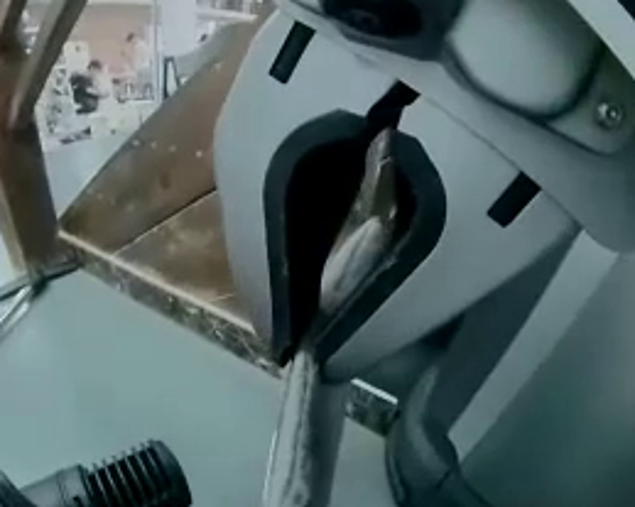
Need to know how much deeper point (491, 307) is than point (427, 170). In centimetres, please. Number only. 34.9
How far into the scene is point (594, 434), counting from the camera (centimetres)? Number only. 31.9
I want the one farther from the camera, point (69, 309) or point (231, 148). point (69, 309)
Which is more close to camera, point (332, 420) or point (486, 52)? point (486, 52)
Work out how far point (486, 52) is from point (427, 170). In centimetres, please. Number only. 3.9
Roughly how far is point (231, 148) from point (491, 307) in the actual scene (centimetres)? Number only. 43.4
